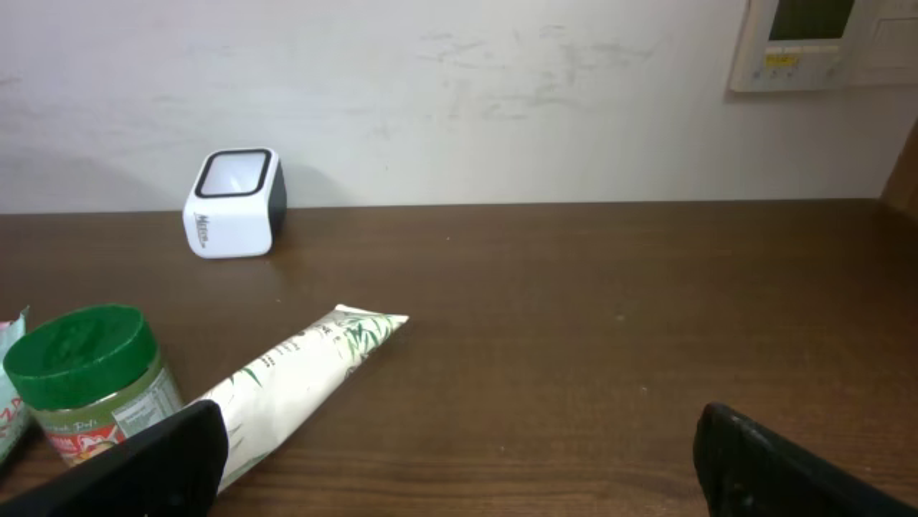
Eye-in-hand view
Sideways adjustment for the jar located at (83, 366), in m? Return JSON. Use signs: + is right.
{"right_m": -0.196}
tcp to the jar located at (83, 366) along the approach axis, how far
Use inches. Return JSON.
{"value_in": 4.9}
